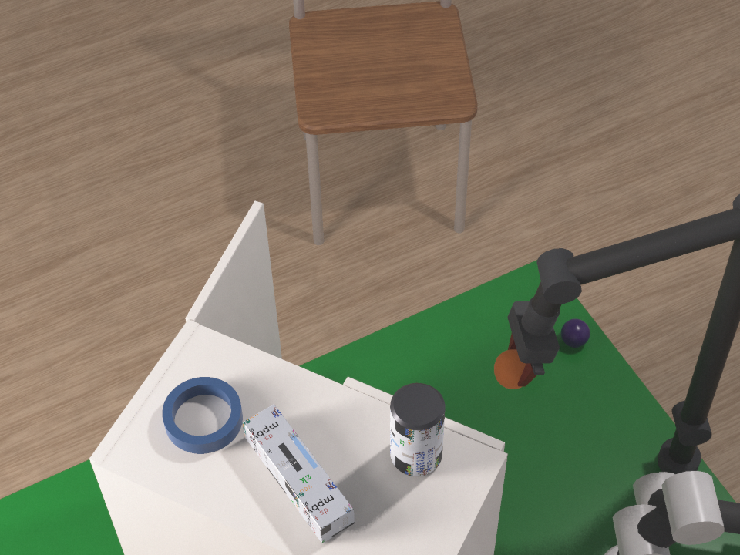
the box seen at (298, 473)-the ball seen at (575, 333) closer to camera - the box
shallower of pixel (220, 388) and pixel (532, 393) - pixel (220, 388)
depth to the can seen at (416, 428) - 1.59 m
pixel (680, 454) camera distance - 2.42 m
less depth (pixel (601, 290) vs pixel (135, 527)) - pixel (135, 527)
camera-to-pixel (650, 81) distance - 3.94 m
